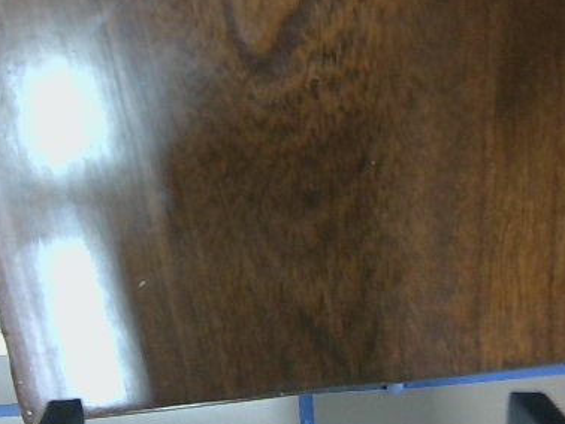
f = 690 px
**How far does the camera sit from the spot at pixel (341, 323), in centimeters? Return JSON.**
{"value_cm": 24.1}

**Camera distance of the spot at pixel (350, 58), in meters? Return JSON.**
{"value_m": 0.213}

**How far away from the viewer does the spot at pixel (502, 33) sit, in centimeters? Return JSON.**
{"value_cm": 21.4}

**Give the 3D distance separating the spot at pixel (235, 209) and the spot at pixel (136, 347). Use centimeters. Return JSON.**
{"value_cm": 6.0}

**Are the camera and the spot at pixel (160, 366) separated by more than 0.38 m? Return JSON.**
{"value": false}

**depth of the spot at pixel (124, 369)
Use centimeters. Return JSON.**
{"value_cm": 24.0}

